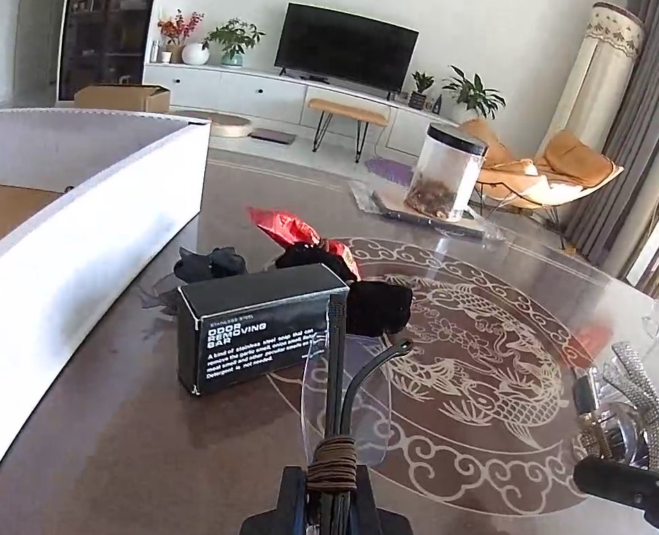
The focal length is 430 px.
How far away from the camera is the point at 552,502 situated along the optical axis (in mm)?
230

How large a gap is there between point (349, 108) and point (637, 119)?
187.2 centimetres

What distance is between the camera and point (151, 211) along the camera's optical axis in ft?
1.082

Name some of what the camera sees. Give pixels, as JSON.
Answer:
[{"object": "clear jar", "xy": [448, 171]}]

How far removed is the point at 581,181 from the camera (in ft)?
6.568

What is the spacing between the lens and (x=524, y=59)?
2.584 meters

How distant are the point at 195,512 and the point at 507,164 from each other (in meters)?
2.019

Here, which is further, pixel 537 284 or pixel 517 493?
pixel 537 284

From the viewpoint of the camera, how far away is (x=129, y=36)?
8.879ft

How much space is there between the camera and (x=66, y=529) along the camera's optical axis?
14.8 centimetres

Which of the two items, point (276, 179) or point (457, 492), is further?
point (276, 179)

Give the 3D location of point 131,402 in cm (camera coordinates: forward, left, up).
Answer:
(22.5, 11.8, -7.5)

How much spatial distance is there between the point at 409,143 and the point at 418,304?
8.730ft

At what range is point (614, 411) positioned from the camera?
0.188 m

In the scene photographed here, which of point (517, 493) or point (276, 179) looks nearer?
point (517, 493)

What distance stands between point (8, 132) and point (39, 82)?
4065 mm

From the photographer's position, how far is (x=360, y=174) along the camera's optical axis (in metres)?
2.470

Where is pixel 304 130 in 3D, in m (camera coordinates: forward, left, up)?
(2.876, 0.164, 0.967)
